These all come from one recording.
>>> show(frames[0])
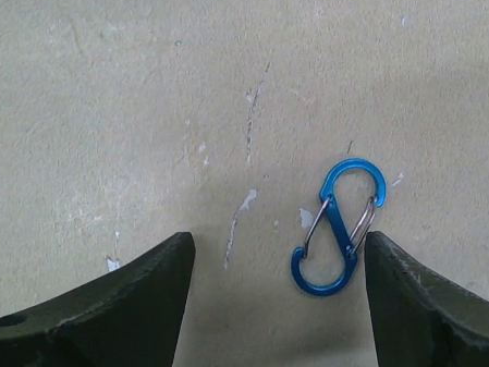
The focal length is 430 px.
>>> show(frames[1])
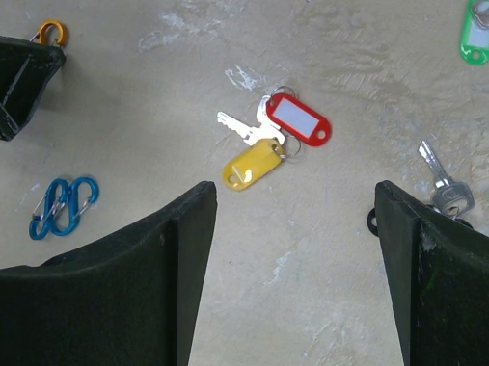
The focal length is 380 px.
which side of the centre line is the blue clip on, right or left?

Left.

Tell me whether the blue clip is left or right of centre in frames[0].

Right.

